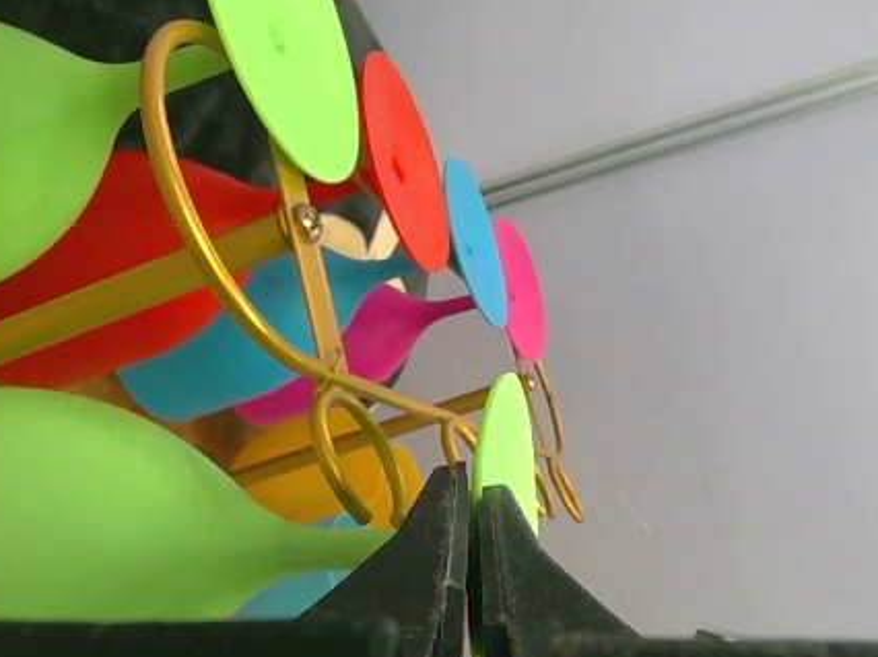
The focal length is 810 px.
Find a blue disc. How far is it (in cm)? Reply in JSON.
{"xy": [468, 211], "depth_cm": 35.0}
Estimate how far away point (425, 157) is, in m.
0.303
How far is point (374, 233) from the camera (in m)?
0.591
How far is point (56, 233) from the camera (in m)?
0.233
